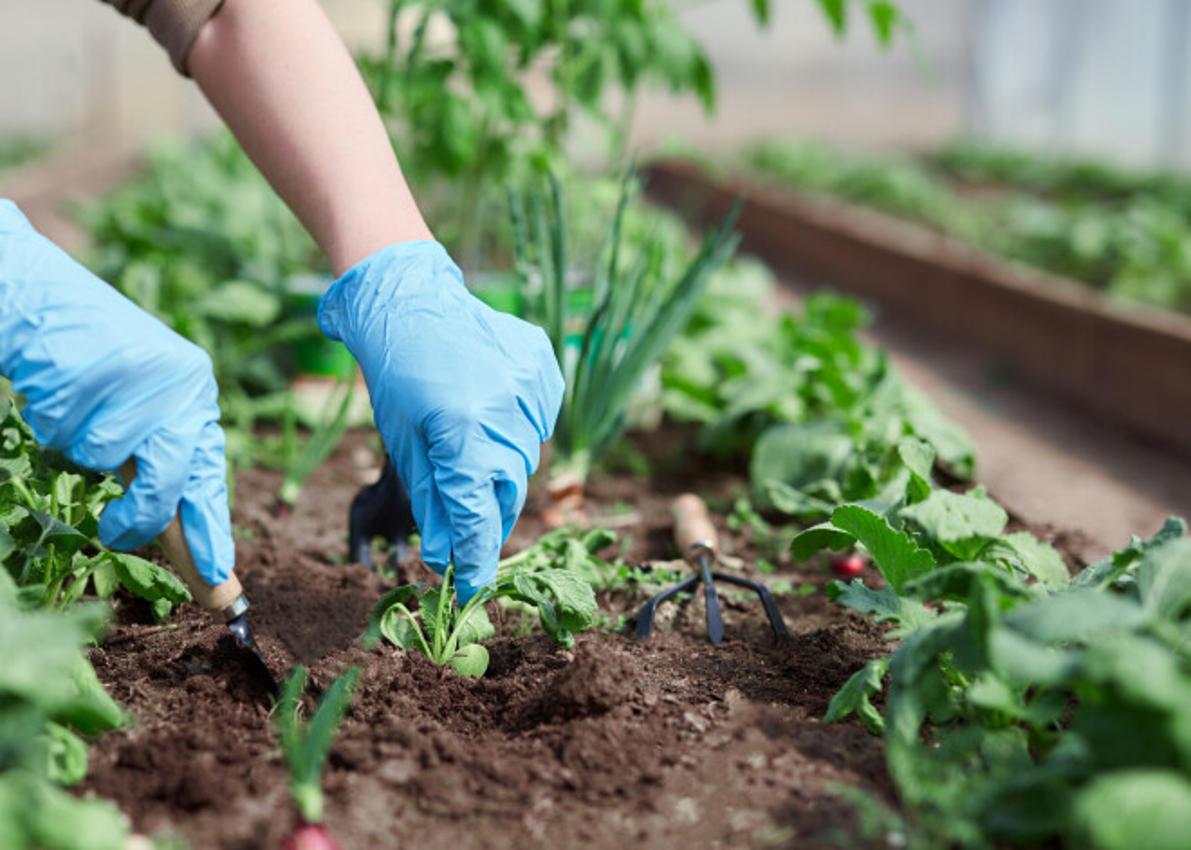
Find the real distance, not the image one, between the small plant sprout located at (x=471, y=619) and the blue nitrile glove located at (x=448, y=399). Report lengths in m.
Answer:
~0.111 m
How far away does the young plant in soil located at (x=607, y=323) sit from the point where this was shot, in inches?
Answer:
~43.4 in
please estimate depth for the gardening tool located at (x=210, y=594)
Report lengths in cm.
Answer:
~79.3 cm
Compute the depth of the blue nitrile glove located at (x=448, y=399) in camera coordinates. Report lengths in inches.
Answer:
~32.5 in
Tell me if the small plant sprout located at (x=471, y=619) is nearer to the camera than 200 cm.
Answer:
yes
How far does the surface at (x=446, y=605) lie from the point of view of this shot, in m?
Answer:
~0.841 m
